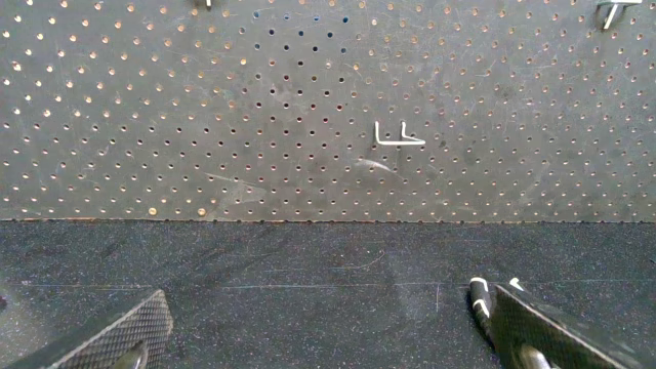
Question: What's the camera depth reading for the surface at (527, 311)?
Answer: The surface at (527, 311) sits about 77 millimeters away.

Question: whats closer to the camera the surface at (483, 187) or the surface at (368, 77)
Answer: The surface at (368, 77), by the look of it.

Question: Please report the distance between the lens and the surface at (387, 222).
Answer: Roughly 385 millimeters.

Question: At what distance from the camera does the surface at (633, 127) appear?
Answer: About 351 millimeters.

